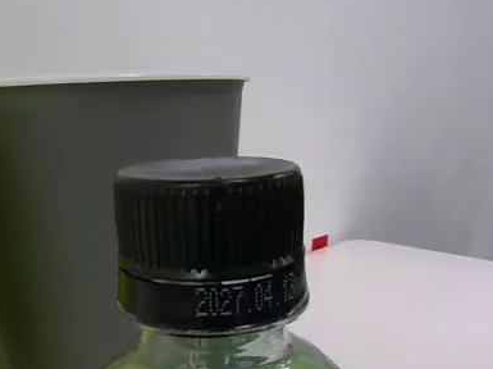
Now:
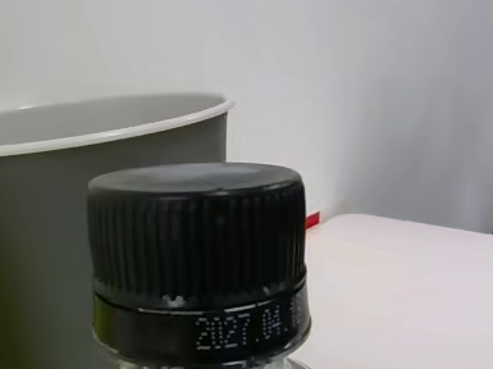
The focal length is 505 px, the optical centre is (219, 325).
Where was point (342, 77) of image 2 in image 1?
[356, 106]
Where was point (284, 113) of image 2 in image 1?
[298, 132]
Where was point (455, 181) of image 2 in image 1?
[464, 222]
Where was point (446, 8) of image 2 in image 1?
[457, 55]
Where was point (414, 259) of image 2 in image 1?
[421, 279]
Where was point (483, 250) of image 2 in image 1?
[490, 274]
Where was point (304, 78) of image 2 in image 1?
[318, 102]
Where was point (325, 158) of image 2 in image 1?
[337, 182]
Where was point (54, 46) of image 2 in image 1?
[83, 37]
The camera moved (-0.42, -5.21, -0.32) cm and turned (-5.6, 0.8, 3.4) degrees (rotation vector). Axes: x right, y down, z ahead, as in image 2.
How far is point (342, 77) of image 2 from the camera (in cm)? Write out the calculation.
In image 1: (356, 106)
Lens distortion: small
Corrected for the turn = (356, 106) rotated by (5.6, -0.8, -3.4) degrees = (340, 37)
Disparity in y = 37 - 77 = -40 px
Pixels from centre = 37 - 325 = -288 px
Depth = (focal length * move down - pixels from centre * move ahead) / disparity = (505 * (-5.21) - (-288) * (-0.32)) / (-40) = (-2631.05 - 92.16) / (-40) = -2723.21 / (-40) = 68.1 cm
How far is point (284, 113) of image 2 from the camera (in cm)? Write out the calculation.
In image 1: (298, 132)
Lens distortion: small
Corrected for the turn = (298, 132) rotated by (5.6, -0.8, -3.4) degrees = (281, 69)
Disparity in y = 69 - 113 = -44 px
Pixels from centre = 69 - 325 = -256 px
Depth = (focal length * move down - pixels from centre * move ahead) / disparity = (505 * (-5.21) - (-256) * (-0.32)) / (-44) = (-2631.05 - 81.92) / (-44) = -2712.97 / (-44) = 61.7 cm
